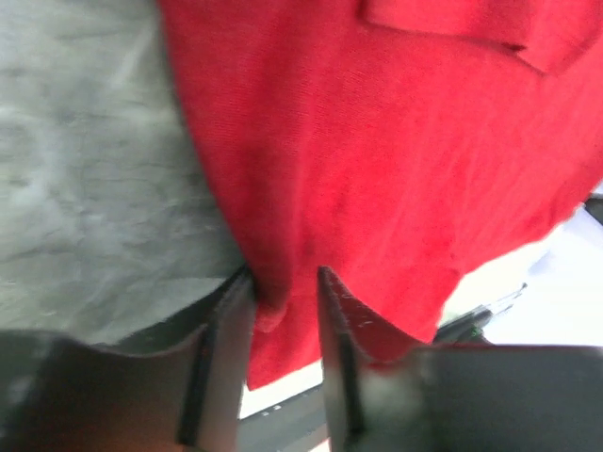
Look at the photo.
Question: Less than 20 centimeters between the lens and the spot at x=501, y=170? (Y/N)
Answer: N

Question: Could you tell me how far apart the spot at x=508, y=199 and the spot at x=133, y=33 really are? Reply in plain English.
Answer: I get 28.8 centimeters.

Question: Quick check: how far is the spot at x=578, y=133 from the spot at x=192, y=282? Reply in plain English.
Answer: They're about 33.0 centimeters apart.

